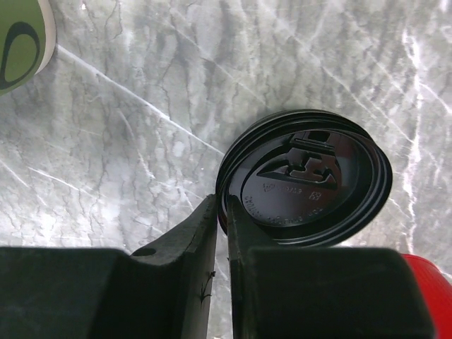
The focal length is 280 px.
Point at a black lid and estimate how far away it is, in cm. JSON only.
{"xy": [306, 172], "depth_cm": 15.6}
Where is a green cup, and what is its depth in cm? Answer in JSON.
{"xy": [27, 21], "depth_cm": 10.6}
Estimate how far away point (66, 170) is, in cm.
17.1
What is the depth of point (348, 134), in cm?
14.1
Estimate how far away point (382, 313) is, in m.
0.029
